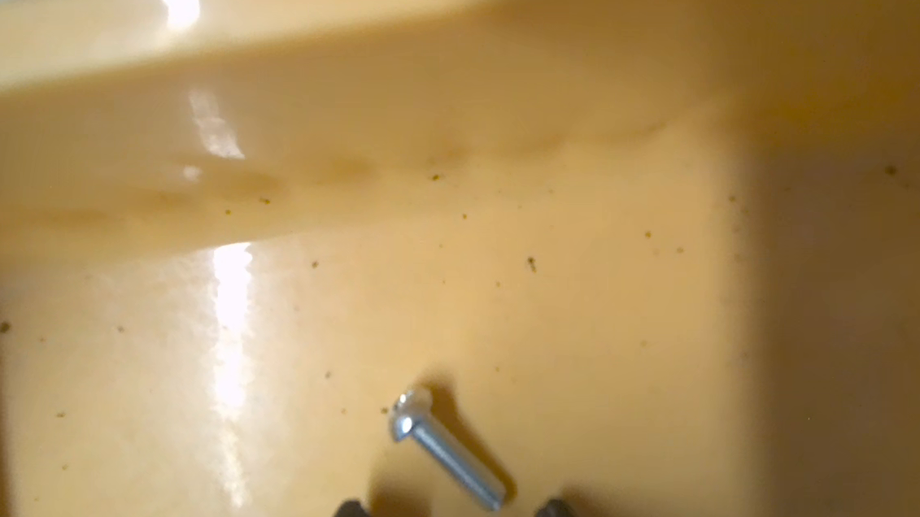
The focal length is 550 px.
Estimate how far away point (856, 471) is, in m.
0.093
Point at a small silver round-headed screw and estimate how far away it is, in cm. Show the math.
Location: (448, 458)
Endpoints: (399, 398), (486, 509)
Size in the image = √((486 − 399)² + (509 − 398)²) = 141 px
True size ≈ 2.4 cm
Depth = focal length × true size ÷ size in the image = 550 × 2.4 ÷ 141 = 9.4 cm
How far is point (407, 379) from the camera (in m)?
0.098
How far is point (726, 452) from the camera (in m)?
0.094
